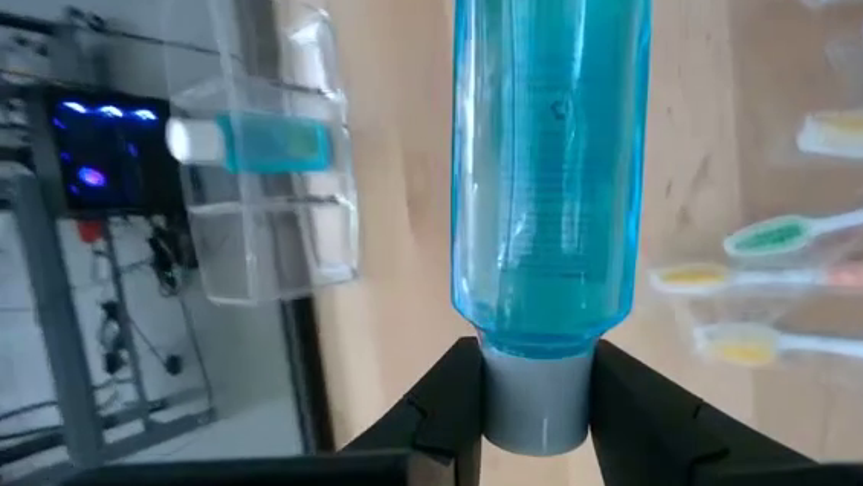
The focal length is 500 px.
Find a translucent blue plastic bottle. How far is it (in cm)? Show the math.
Pixel: (550, 159)
Edges: (452, 220), (637, 223)
Size in the image = √((637 − 452)² + (223 − 220)²) = 185 px
Real size ≈ 3.3 cm
Distance from the camera = focal length × real size / size in the image = 500 × 3.3 / 185 = 8.9 cm
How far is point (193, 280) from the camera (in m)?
2.32
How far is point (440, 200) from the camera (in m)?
0.29
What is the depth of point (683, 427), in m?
0.07
